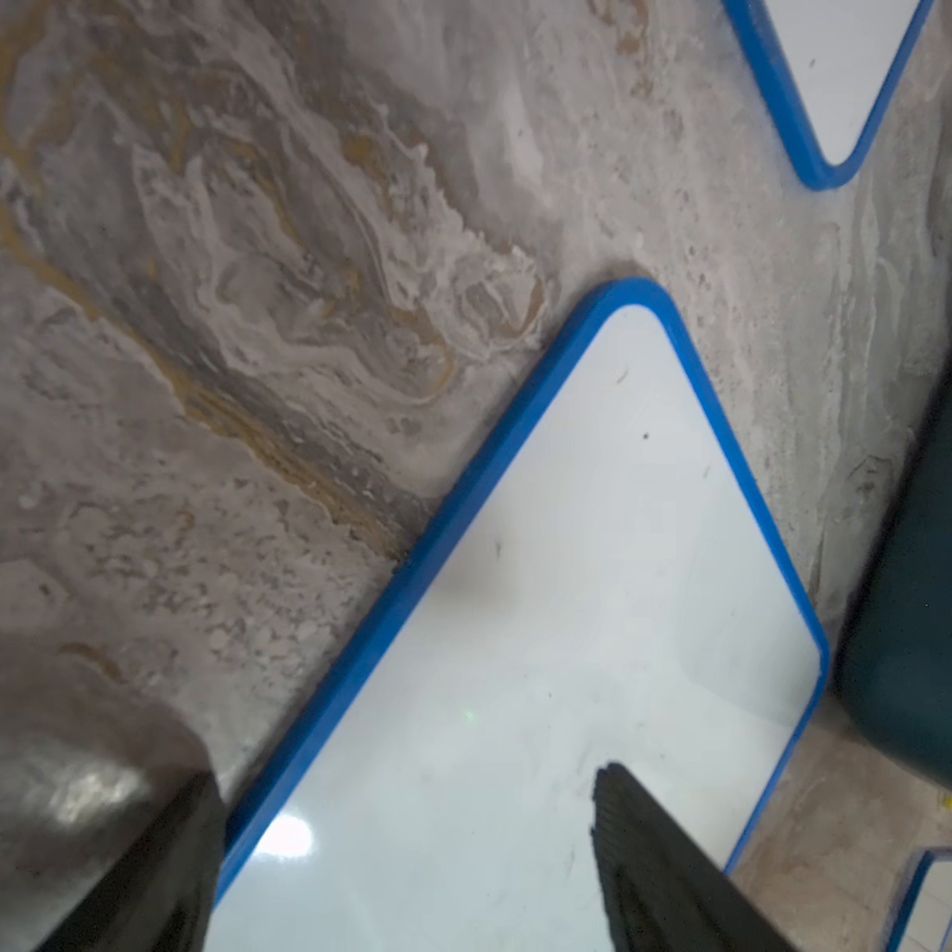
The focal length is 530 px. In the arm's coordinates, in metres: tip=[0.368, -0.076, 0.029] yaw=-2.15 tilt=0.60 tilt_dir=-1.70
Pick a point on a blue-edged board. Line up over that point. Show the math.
Blue-edged board: at (827, 51)
Where the gripper would land: (364, 733)
Error right in the picture ≈ 0.138 m
Error up in the picture ≈ 0.147 m
Picture right, in the arm's axes = (cos(yaw), sin(yaw)) = (cos(-2.15), sin(-2.15)) = (-0.547, -0.837)
Picture up, in the arm's axes = (-sin(yaw), cos(yaw)) = (0.837, -0.547)
Move = error right × picture right + error up × picture up = 0.138 × (-0.547, -0.837) + 0.147 × (0.837, -0.547) = (0.048, -0.196) m
New position = tip + move = (0.368, -0.076) + (0.048, -0.196) = (0.416, -0.272) m
Distance to move = √(0.048² + (-0.196)²) = 0.202 m
Lined up before moving (within 0.02 m)? 0.202 ≥ 0.02, so no
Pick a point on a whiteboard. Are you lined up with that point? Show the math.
Whiteboard: at (593, 623)
Where the gripper would land: (364, 733)
Error right in the picture ≈ 0.068 m
Error up in the picture ≈ 0.006 m
Picture right, in the arm's axes = (cos(yaw), sin(yaw)) = (cos(-2.15), sin(-2.15)) = (-0.547, -0.837)
Picture up, in the arm's axes = (-sin(yaw), cos(yaw)) = (0.837, -0.547)
Move = error right × picture right + error up × picture up = 0.068 × (-0.547, -0.837) + 0.006 × (0.837, -0.547) = (-0.032, -0.060) m
New position = tip + move = (0.368, -0.076) + (-0.032, -0.060) = (0.336, -0.136) m
Distance to move = √((-0.032)² + (-0.060)²) = 0.068 m
Lined up (within 0.02 m)? 0.068 ≥ 0.02, so no
